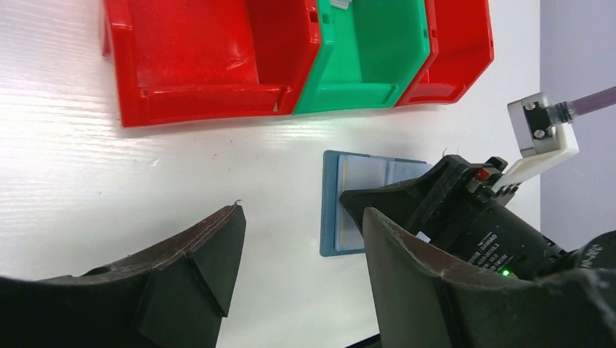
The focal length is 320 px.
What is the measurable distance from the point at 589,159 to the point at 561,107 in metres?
0.535

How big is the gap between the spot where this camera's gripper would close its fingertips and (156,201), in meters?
0.126

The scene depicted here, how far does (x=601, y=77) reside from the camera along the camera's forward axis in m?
0.570

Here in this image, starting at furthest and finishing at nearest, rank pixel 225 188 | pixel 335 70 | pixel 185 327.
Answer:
pixel 335 70
pixel 225 188
pixel 185 327

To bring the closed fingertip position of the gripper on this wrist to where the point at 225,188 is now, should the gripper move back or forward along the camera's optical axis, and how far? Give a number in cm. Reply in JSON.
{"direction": "forward", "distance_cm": 9.9}

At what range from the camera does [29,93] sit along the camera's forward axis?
18.0cm

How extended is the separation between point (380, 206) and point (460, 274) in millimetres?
203

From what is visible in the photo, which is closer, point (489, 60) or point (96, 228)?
point (96, 228)

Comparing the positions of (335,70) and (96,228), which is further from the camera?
(335,70)

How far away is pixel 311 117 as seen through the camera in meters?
0.297

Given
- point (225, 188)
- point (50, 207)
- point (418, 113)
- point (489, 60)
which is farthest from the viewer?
point (418, 113)

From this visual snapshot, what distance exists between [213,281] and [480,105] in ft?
1.627

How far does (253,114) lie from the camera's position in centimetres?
23.0

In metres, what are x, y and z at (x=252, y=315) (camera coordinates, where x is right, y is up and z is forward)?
(-0.050, -0.115, 0.262)

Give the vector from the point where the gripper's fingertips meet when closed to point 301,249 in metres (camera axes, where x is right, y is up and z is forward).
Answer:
(-0.006, -0.050, 0.140)

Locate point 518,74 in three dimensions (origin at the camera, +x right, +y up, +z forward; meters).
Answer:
(0.368, 0.185, 0.557)

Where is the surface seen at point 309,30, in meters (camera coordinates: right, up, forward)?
(-0.002, 0.096, 0.203)

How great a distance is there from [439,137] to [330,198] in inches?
7.87

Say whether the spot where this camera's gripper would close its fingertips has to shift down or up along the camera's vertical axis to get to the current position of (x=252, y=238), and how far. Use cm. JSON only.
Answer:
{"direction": "down", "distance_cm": 3.4}

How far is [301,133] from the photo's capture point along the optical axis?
290 mm

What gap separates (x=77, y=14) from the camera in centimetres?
19.3

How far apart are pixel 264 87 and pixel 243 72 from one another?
1.90 inches

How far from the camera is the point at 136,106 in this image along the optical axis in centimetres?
17.7

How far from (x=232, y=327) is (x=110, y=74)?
20.6cm

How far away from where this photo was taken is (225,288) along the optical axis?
0.394 ft

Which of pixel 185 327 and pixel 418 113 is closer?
pixel 185 327

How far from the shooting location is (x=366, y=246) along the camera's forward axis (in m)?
0.138
